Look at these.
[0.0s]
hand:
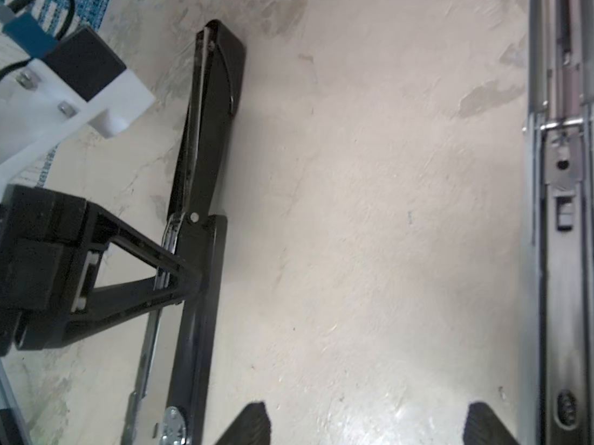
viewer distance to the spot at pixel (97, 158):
46 centimetres
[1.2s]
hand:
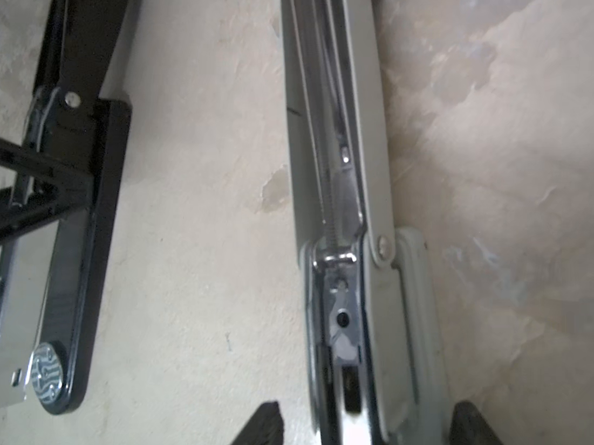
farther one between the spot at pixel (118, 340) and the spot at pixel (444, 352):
The spot at pixel (118, 340)
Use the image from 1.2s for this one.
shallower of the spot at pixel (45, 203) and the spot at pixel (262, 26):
The spot at pixel (262, 26)
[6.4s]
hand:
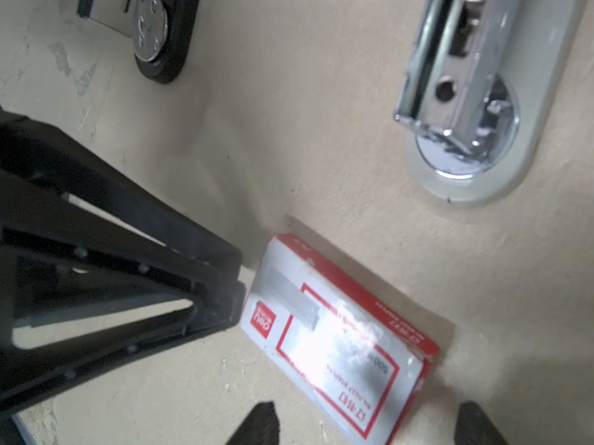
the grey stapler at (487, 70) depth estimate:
8 centimetres
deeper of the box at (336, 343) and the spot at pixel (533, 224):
The box at (336, 343)
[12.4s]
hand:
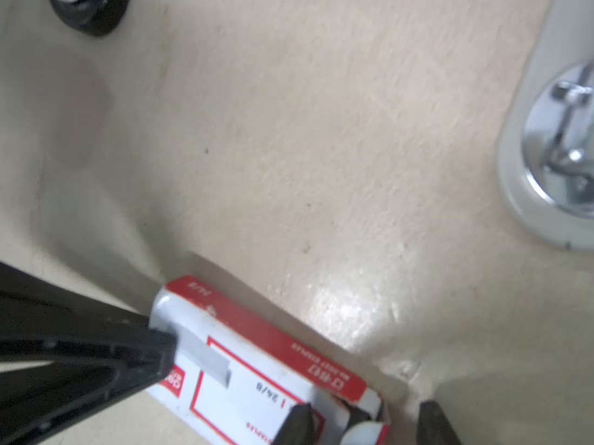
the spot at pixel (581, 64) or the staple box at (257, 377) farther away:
The staple box at (257, 377)
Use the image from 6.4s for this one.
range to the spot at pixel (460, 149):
8 centimetres
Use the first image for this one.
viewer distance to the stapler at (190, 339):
26 centimetres
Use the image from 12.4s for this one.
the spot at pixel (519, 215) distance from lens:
7 centimetres
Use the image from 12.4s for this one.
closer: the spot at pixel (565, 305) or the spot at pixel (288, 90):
The spot at pixel (565, 305)
